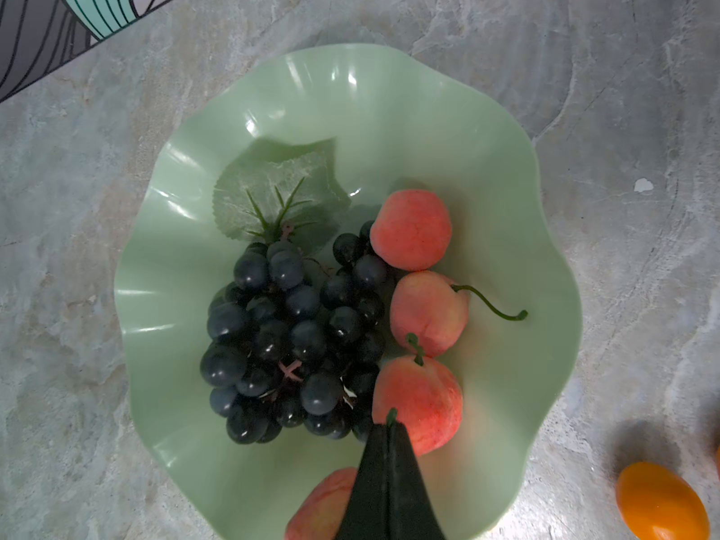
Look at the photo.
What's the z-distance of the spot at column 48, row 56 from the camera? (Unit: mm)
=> 332 millimeters
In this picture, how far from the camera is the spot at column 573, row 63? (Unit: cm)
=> 16.4 centimeters
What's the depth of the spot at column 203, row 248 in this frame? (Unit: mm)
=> 196 millimeters
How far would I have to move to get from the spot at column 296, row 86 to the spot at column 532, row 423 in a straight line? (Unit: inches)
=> 6.9 inches
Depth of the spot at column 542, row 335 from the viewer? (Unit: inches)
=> 4.6 inches
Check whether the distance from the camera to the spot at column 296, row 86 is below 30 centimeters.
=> Yes
